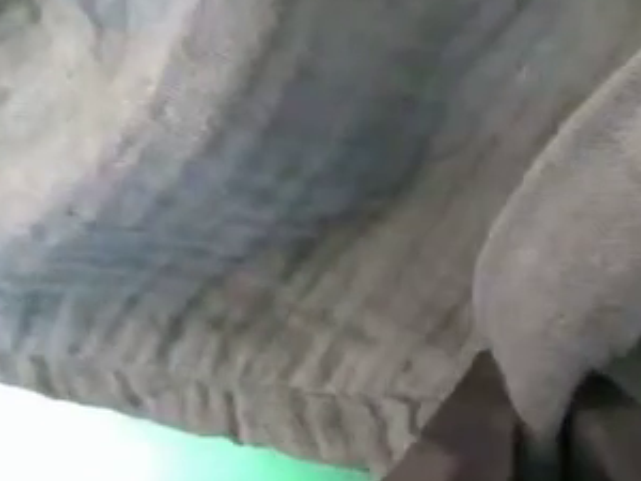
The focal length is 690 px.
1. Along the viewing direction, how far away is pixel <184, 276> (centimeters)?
12.9 cm
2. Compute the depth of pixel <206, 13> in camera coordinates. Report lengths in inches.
4.0 in
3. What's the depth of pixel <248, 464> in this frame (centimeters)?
14.0 cm
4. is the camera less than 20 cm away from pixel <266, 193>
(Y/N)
Y
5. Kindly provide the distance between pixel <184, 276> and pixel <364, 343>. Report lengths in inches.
1.3 in
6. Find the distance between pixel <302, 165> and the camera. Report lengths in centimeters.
11.1 cm
